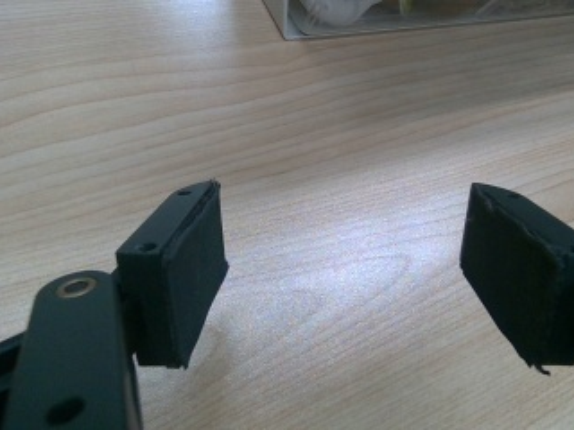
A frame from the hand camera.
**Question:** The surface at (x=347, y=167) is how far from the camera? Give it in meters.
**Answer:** 0.172m.

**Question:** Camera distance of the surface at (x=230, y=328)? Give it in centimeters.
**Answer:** 13.1cm.

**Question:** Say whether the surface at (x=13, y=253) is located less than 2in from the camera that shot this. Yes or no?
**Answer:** No.

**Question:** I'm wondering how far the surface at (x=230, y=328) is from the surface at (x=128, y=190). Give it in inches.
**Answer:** 2.7in.

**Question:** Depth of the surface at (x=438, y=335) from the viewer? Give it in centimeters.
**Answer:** 13.5cm.

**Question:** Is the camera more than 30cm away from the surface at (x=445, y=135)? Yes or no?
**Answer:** No.

